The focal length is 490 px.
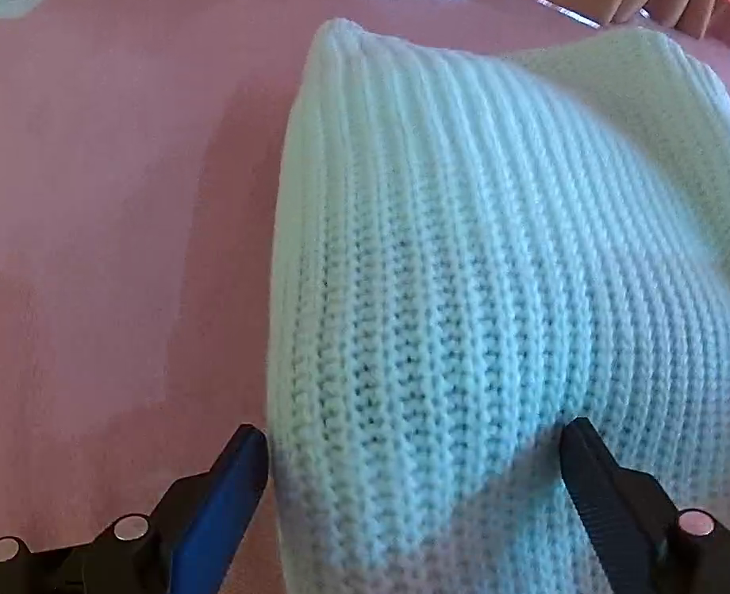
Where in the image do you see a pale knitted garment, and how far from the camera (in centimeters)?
(493, 321), 11.0 centimeters

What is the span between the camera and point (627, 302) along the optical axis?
0.393ft

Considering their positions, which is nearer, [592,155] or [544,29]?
[592,155]

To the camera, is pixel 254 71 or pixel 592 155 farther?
pixel 254 71

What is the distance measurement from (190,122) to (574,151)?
0.172 m

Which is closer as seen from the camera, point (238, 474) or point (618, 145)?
point (238, 474)

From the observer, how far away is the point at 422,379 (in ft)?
0.347

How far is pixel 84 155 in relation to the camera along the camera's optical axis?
0.640ft

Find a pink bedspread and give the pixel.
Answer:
[17,273]

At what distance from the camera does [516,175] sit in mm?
135

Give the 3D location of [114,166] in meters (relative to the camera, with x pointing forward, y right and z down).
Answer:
(0.194, -0.114, -0.058)

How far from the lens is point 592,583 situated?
10.1 centimetres

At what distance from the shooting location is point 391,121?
0.143m

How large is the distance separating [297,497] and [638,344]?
0.095m

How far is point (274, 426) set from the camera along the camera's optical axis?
0.364ft

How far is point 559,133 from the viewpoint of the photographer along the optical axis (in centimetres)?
15.0

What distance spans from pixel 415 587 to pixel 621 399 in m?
0.070

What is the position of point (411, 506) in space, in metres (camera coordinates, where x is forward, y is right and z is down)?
(0.098, 0.009, 0.045)

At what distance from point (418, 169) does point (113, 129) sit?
6.43 inches
